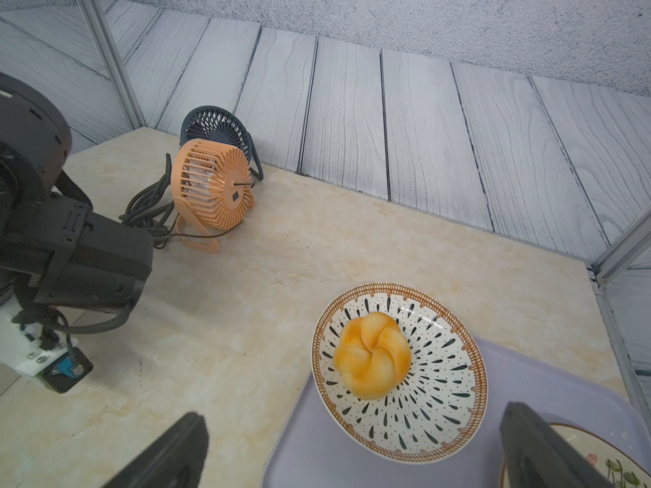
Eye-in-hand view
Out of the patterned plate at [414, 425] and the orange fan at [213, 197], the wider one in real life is the patterned plate.
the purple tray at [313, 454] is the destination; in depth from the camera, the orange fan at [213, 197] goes closer
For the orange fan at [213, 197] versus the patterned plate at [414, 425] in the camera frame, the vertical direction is up.
